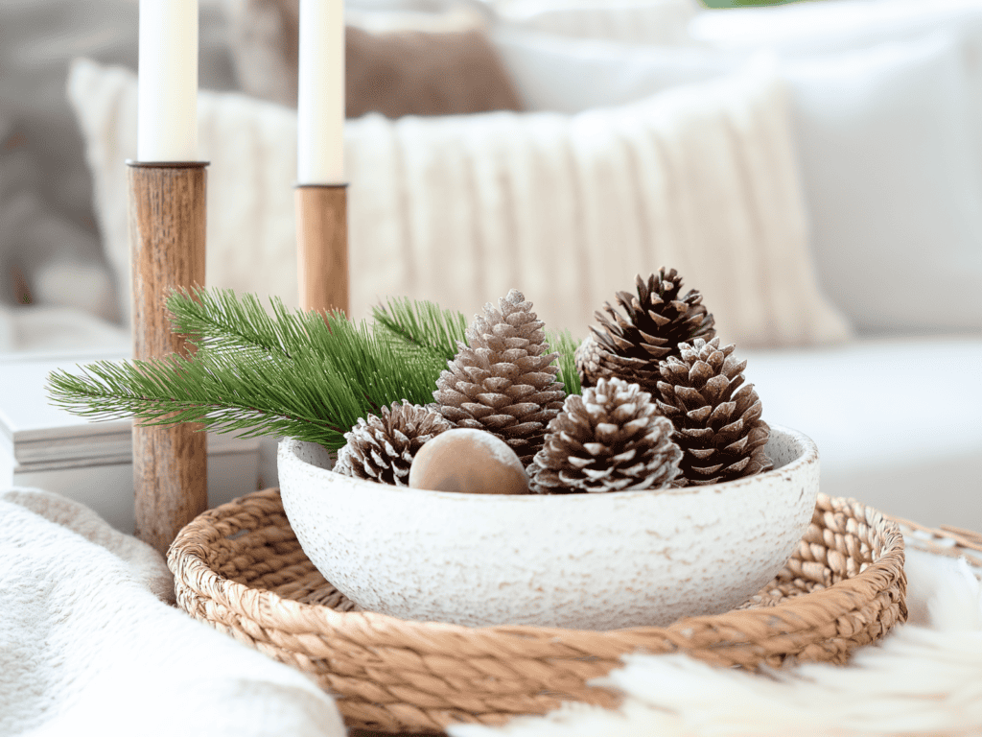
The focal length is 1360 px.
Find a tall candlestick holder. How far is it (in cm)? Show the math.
Position in the image: (153, 338)
Opposite edges: (165, 164), (165, 554)
Size in the image = 554 - 164 = 390 px
Real size ≈ 18.9 cm
Depth = focal length · real size / size in the image = 1360 · 18.9 / 390 = 65.9 cm
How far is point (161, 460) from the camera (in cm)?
67.5
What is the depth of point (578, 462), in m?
0.548
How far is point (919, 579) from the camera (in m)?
0.669
